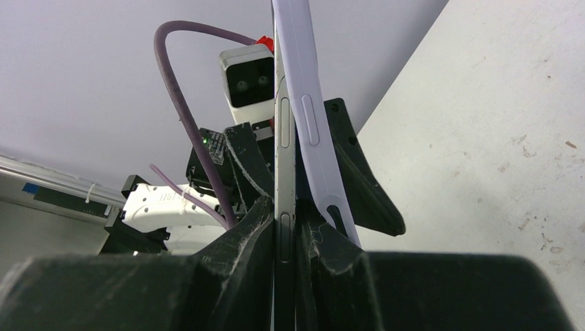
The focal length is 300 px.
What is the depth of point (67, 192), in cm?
77.6
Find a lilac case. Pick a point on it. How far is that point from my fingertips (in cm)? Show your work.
Where the fingertips would meet: pixel (284, 201), depth ~ 14.9 cm
Lilac case: pixel (308, 110), depth ~ 11.1 cm
Forward = object depth - fingertip depth = 11.1 - 14.9 = -3.8 cm
Right of the fingertips ~ 1.0 cm
Down from the fingertips ~ -3.8 cm
Distance = sqrt(forward**2 + right**2 + down**2) = sqrt((-3.8)**2 + 1.0**2 + (-3.8)**2) = 5.5 cm
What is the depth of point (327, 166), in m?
0.115
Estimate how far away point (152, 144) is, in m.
0.740
